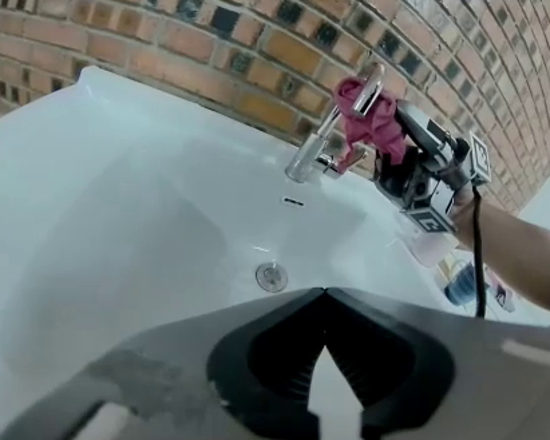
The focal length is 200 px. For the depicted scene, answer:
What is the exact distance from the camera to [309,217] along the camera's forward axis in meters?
0.398

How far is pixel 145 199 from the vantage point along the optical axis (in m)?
0.291

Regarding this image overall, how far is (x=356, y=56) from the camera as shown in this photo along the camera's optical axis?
0.290 meters

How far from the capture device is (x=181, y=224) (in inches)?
12.15

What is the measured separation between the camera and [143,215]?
0.930 ft

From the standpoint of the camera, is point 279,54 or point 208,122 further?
point 208,122

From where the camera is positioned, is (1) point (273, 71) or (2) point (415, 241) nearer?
(1) point (273, 71)

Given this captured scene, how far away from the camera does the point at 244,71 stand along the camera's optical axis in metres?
0.322

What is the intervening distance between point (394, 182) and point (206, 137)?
342 millimetres

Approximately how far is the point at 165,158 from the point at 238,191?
14.0 cm

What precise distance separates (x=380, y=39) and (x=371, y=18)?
0.046 metres

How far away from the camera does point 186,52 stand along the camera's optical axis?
0.294 metres

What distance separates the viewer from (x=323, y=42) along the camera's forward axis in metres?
0.276

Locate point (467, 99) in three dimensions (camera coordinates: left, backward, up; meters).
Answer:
(-0.474, -0.301, 0.289)

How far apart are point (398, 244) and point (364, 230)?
105mm

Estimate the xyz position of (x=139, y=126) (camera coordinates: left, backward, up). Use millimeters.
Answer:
(247, -313, 154)

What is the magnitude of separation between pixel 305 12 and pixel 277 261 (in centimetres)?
44.5

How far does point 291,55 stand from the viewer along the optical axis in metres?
0.298

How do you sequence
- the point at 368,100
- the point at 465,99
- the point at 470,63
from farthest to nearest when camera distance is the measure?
the point at 465,99 > the point at 470,63 > the point at 368,100

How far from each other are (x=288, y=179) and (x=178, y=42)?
0.345 meters

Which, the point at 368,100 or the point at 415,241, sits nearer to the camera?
the point at 368,100

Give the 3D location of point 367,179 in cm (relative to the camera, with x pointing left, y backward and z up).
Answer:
(-25.5, -51.1, 10.8)

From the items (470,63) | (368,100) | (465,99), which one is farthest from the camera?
(465,99)
